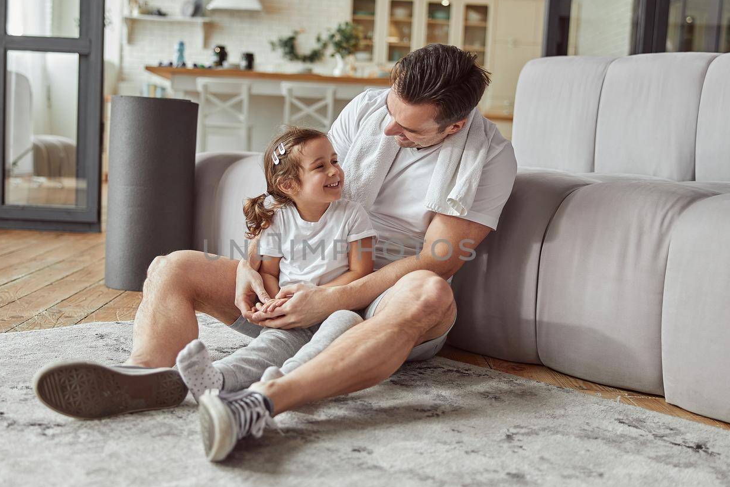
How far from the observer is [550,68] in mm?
2728

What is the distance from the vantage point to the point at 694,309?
1523 mm

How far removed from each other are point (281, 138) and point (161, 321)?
467 millimetres

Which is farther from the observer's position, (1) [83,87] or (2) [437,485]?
(1) [83,87]

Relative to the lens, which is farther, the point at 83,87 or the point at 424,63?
the point at 83,87

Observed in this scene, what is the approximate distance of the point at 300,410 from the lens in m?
1.39

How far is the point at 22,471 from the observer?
42.1 inches

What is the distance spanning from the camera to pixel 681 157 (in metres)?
2.32

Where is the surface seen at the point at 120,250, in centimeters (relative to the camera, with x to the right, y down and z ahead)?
(-79, 2, 249)

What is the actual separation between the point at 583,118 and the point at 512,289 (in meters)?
0.98

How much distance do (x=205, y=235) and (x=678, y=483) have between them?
1.72 metres

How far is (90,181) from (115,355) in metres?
2.32

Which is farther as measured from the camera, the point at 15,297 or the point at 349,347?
the point at 15,297

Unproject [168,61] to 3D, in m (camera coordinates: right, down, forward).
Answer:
(-2.09, -1.94, 8.26)

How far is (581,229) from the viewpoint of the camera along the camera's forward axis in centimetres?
174

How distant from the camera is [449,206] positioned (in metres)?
1.66

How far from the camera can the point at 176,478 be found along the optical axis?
1.08 m

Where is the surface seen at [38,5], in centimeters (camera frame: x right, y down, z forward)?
(-157, -114, 369)

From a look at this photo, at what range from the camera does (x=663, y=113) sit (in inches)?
93.1

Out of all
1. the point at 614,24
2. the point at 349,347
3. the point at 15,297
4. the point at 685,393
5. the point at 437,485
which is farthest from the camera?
the point at 614,24

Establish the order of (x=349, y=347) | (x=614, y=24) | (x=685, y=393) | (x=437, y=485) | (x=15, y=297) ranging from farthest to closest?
(x=614, y=24) → (x=15, y=297) → (x=685, y=393) → (x=349, y=347) → (x=437, y=485)

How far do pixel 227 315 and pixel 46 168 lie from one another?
2578 millimetres

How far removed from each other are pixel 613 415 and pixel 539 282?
0.39m
